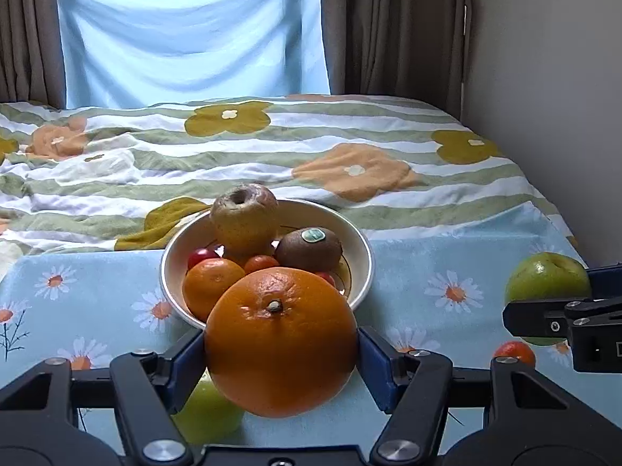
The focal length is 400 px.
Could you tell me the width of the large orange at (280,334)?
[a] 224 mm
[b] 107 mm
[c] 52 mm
[c] 52 mm

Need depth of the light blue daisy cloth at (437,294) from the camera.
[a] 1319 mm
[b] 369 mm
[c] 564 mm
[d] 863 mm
[b] 369 mm

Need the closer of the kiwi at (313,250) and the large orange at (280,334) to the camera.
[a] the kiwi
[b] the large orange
[b] the large orange

